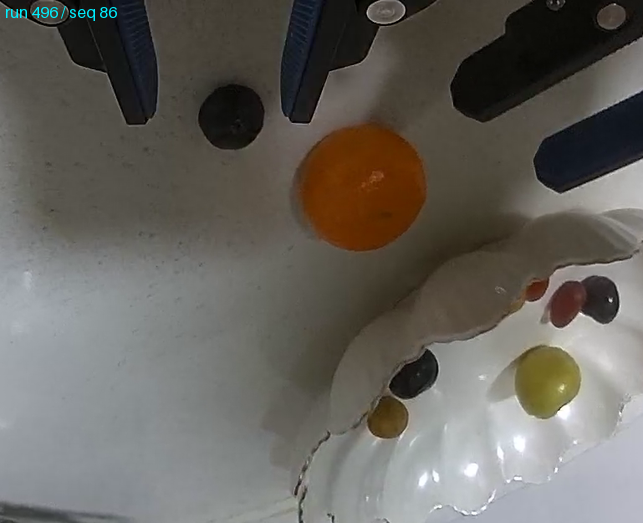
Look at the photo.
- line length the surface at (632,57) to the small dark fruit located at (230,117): 0.197 m
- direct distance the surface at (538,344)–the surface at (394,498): 0.148 m
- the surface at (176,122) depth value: 0.166 m
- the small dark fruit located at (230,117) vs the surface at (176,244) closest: The small dark fruit located at (230,117)
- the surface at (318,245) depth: 0.225 m
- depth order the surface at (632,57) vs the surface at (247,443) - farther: The surface at (247,443)
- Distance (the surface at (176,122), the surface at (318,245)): 0.086 m
